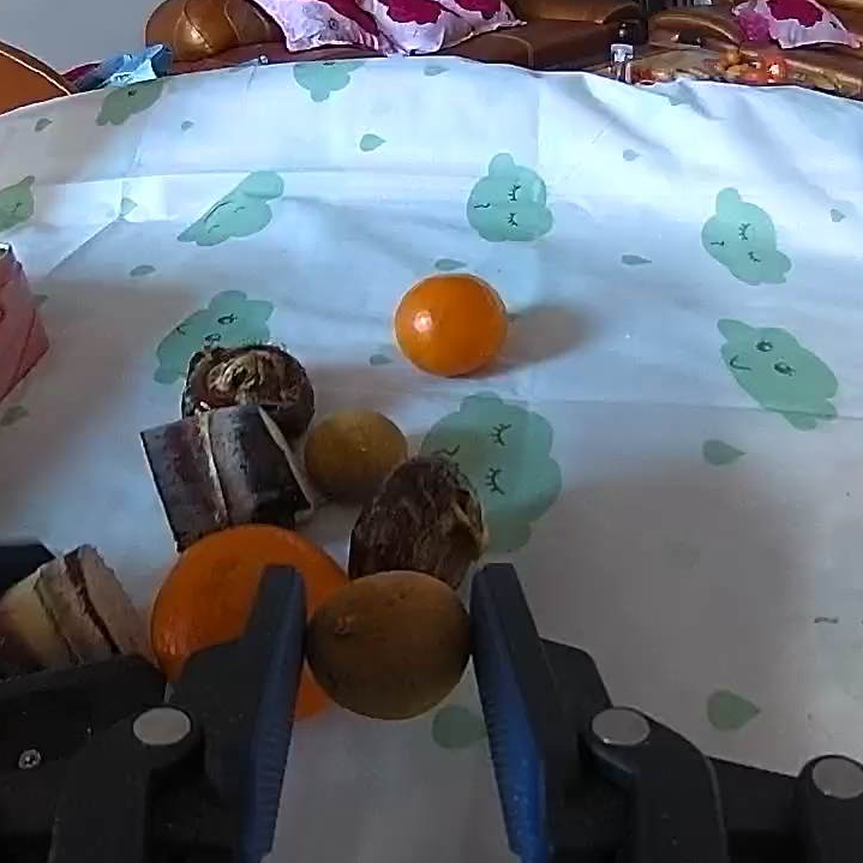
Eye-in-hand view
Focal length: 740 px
To push the dark wrinkled fruit at (256, 373) toward the bright orange at (449, 324), should I put my hand on the right or left side of the dark wrinkled fruit at (256, 373), as seen from the camera?
a) left
b) right
a)

If a person described the bright orange at (449, 324) as being to the left of the dark wrinkled fruit at (256, 373) here, did they get it right?
a) yes
b) no
b)

